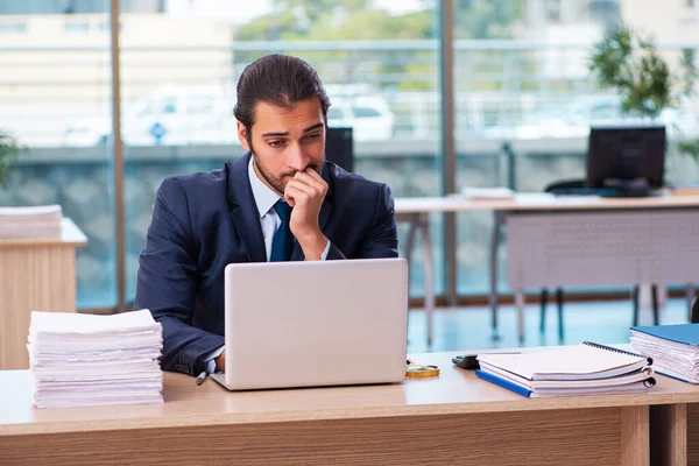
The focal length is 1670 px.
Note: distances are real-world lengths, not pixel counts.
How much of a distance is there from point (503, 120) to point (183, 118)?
7.14ft

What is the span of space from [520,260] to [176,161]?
8.93 ft

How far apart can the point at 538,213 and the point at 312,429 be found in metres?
6.01

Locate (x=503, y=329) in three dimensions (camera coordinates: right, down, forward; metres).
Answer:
(0.92, 0.57, 9.95)

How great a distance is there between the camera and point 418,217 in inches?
362

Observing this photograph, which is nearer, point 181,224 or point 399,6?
point 181,224

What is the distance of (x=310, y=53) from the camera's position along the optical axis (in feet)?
35.5

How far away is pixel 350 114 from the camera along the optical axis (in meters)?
11.0

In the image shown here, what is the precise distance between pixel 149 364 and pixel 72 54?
7710 millimetres

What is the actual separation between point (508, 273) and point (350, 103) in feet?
7.72

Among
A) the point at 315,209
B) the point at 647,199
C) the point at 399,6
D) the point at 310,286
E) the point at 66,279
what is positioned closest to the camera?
the point at 310,286

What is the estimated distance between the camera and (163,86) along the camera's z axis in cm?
1053

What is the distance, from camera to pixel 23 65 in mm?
10231

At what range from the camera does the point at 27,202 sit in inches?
409

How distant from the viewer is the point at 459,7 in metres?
11.0

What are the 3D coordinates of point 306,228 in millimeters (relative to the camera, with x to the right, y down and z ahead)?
(-93, -9, 3639)

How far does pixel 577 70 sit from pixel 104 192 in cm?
327

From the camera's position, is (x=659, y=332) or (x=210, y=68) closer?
(x=659, y=332)

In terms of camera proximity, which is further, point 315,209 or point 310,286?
point 315,209

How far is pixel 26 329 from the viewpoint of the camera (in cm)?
685

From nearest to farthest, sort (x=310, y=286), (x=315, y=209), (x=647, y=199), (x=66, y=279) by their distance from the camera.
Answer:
(x=310, y=286) → (x=315, y=209) → (x=66, y=279) → (x=647, y=199)

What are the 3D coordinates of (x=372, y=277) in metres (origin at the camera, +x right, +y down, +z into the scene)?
(0.04, 0.08, 2.87)

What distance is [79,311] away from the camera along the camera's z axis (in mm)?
10299
